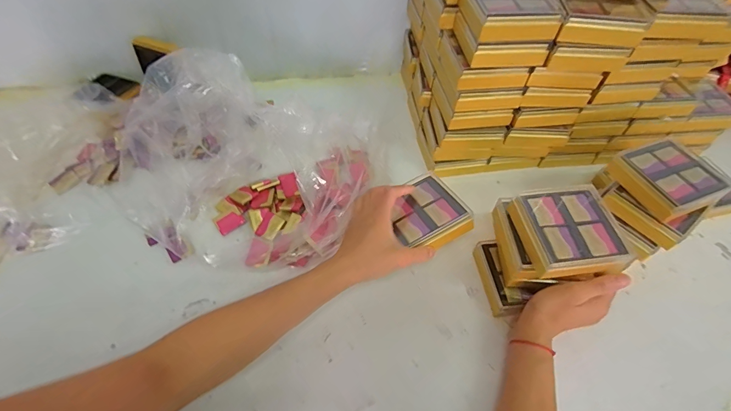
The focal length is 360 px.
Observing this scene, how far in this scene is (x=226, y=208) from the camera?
0.561m

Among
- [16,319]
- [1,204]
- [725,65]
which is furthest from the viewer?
[725,65]

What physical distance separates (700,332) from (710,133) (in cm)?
37.3

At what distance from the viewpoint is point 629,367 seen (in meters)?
0.447

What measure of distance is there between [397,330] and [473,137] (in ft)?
1.027

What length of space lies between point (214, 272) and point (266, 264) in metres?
0.073

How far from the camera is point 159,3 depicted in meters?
0.782

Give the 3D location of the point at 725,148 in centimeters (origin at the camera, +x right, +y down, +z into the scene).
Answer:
(70.2, -11.2, 70.0)

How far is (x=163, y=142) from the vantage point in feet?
1.550

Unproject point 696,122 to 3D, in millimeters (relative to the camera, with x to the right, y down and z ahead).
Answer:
(559, -141, 606)

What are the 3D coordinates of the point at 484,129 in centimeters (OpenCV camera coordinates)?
(18.5, -11.8, 55.9)

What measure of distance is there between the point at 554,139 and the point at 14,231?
2.702 ft

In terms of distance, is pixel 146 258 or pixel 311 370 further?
pixel 146 258

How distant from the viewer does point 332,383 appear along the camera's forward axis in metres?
0.428

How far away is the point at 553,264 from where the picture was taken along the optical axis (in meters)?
0.387

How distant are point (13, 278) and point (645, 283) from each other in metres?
0.885

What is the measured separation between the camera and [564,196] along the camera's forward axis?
0.442 meters

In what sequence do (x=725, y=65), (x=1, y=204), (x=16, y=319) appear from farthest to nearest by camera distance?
(x=725, y=65)
(x=1, y=204)
(x=16, y=319)

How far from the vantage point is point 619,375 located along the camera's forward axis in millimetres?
442

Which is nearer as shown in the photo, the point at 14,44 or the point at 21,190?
the point at 21,190

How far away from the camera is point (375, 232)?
1.412 ft

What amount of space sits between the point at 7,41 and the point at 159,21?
12.10 inches

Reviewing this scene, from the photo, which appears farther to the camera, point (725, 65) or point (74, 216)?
point (725, 65)
